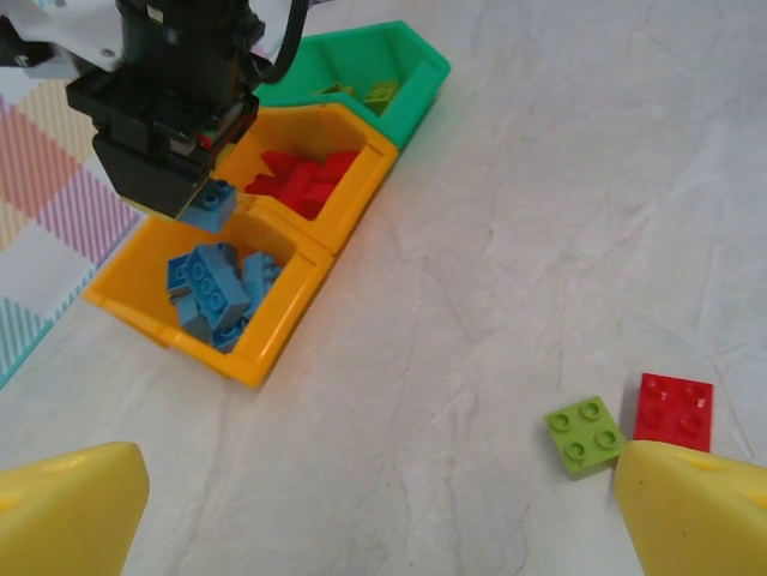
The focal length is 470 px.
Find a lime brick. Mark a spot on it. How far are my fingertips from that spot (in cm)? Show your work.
Where the fingertips would meet: pixel (380, 467), depth ≈ 9.3 cm
Lime brick: pixel (587, 436), depth ≈ 23.9 cm
Forward = object depth - fingertip depth = 23.9 - 9.3 = 14.6 cm
Right of the fingertips ≈ 10.7 cm
Down from the fingertips ≈ 4.0 cm
Straight-line distance = √(forward² + right² + down²) = √(14.6² + 10.7² + 4.0²) = 18.5 cm
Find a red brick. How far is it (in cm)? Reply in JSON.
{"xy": [674, 412], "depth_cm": 23.0}
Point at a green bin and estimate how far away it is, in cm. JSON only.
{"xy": [414, 90], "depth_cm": 44.5}
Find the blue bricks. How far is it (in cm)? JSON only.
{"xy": [217, 289], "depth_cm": 36.7}
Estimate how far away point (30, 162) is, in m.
0.534
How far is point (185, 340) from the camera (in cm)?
32.2
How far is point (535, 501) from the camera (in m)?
0.249
